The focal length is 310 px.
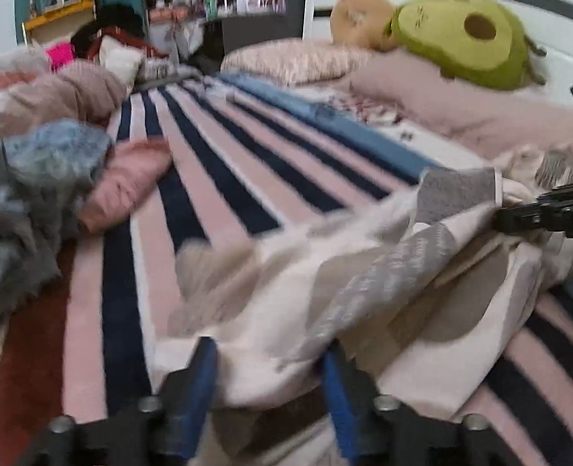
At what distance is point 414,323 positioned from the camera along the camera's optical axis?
0.518 feet

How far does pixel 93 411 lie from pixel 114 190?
0.789ft

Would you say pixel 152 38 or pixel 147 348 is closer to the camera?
pixel 147 348

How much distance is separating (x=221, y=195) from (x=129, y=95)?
161.3 cm

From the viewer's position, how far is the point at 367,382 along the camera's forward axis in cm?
8.4

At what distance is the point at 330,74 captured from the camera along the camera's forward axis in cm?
82.3

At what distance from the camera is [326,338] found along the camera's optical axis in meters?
0.11

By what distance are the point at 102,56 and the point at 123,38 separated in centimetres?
17.0

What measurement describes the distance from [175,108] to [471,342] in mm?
812

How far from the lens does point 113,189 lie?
30.3 cm

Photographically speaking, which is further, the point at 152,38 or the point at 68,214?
the point at 152,38

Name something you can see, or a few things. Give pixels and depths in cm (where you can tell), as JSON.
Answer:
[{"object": "rumpled duvet", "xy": [34, 85], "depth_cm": 43.6}, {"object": "striped blanket", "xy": [190, 186], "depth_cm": 36.7}, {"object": "pink garment", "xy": [129, 177], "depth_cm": 33.2}, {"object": "pants", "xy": [322, 288]}, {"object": "avocado plush", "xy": [463, 39], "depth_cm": 54.0}]

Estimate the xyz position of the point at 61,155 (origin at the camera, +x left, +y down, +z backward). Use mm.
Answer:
(209, -79, -229)

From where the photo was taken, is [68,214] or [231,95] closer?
[68,214]

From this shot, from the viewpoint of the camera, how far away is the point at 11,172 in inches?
7.52

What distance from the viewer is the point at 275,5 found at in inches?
49.16

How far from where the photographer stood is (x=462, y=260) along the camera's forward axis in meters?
0.17

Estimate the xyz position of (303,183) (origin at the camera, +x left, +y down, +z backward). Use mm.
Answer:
(-20, -57, -356)
